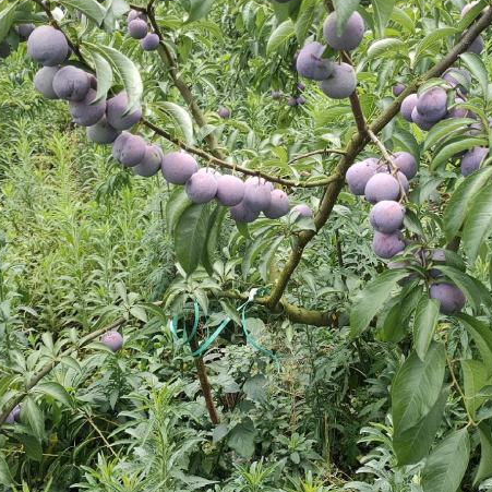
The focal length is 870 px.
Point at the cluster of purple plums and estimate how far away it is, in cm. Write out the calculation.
Location: (134, 145)
Edge pixels: (27, 50), (309, 215)
Span in pixels = sqrt((309 - 27)**2 + (215 - 50)**2) = 327 px
Real span ~ 35.5 cm
Distance from the camera = focal length * real span / span in pixels = 870 * 35.5 / 327 = 94.4 cm
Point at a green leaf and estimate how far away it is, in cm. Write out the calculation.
Location: (417, 404)
Edge pixels: (407, 463), (434, 344)
Span in pixels = sqrt((434 - 407)**2 + (463 - 344)**2) = 122 px
Real span ~ 11.3 cm
Distance from the camera = focal length * real span / span in pixels = 870 * 11.3 / 122 = 80.6 cm
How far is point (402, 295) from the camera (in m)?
0.885
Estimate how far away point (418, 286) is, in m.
0.878
